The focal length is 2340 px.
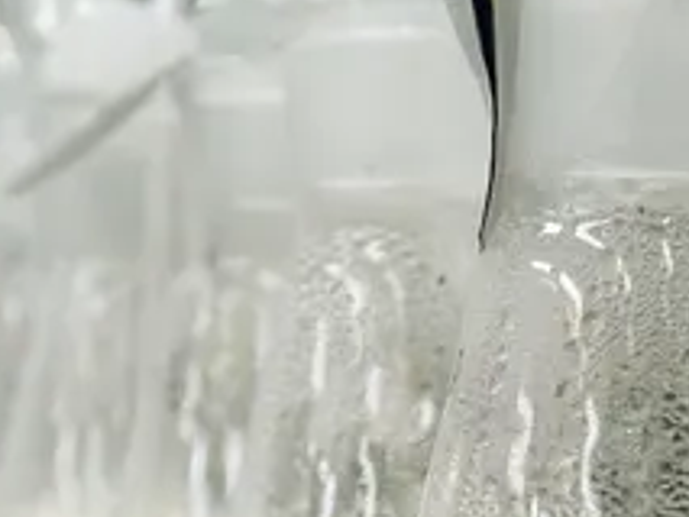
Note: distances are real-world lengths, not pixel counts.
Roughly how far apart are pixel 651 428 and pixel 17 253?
1.25 feet

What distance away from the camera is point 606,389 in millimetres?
378

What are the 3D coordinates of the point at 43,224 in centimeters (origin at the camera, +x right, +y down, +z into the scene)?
(-9, -1, 69)

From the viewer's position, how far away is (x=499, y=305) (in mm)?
389

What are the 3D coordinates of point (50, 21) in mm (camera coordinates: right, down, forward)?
(-89, -71, 709)

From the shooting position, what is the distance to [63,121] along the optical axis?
25.9 inches

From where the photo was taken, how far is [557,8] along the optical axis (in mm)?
370

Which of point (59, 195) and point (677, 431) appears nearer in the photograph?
point (677, 431)

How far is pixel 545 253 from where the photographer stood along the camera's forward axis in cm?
38

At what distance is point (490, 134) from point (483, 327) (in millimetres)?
45

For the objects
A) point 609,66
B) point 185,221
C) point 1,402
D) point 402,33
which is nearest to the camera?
point 609,66

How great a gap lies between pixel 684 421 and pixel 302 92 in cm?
12

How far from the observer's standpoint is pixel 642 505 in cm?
37

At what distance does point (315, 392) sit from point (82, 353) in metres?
0.20

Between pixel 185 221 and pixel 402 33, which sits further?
pixel 185 221

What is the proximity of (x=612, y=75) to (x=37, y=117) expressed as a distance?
0.34 meters

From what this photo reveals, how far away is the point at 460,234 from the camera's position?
18.1 inches

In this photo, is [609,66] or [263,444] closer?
[609,66]

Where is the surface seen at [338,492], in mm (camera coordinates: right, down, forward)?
(-1, 46, 460)

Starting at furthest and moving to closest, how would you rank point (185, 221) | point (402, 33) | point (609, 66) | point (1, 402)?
1. point (1, 402)
2. point (185, 221)
3. point (402, 33)
4. point (609, 66)

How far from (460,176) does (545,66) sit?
0.08 meters

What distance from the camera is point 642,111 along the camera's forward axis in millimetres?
371

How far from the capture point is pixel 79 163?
66 centimetres
